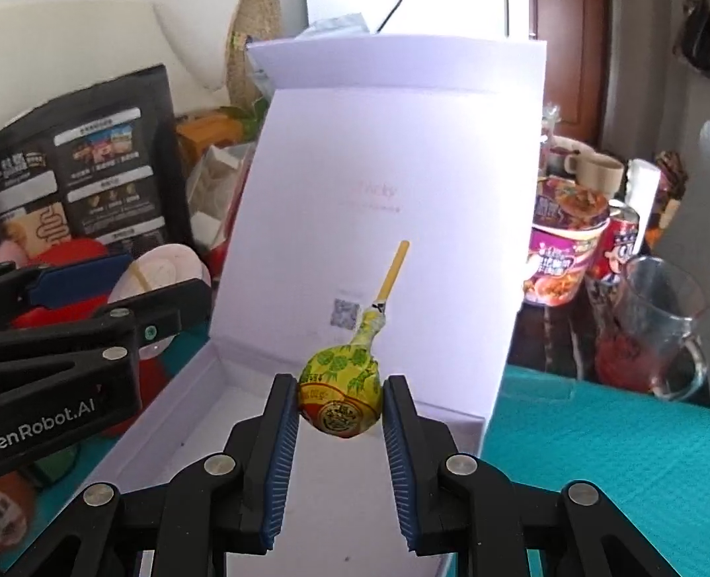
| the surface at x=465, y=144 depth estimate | 259 millimetres |
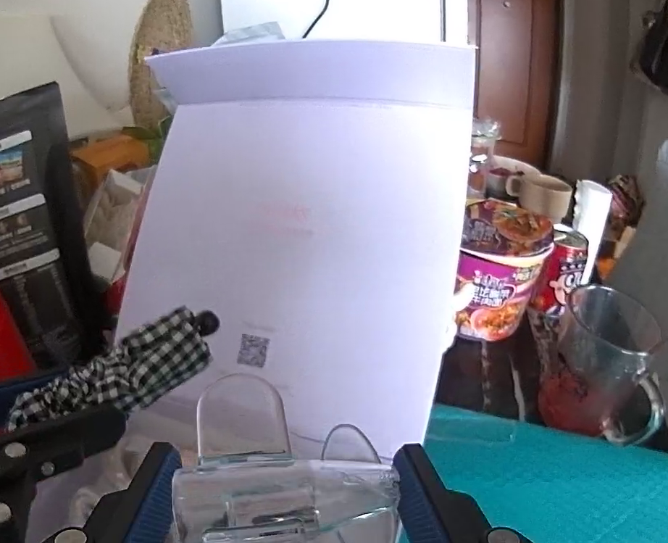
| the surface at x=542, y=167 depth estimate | 3504 millimetres |
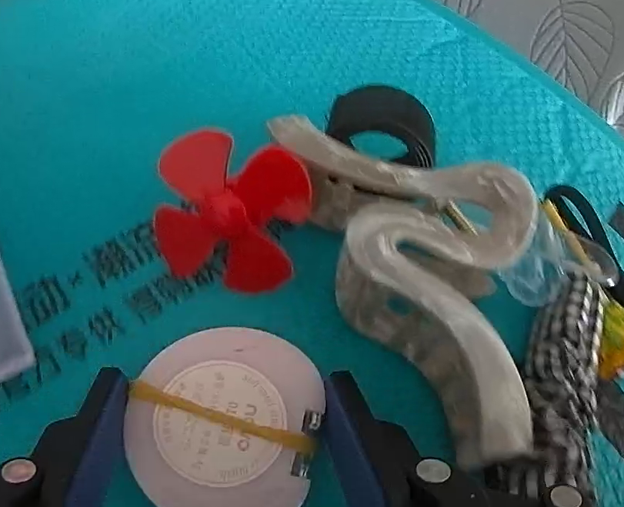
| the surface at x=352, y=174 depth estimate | 140 millimetres |
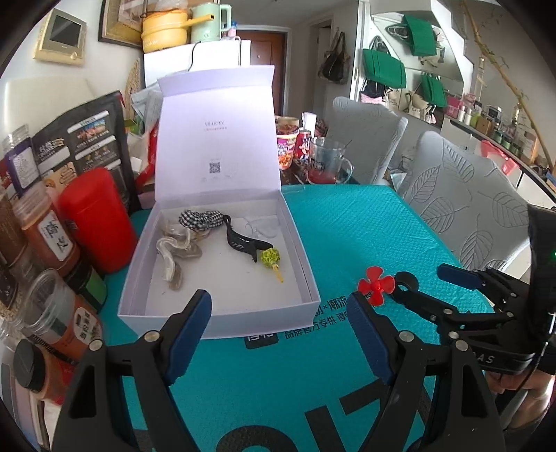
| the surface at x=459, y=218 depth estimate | 401 millimetres |
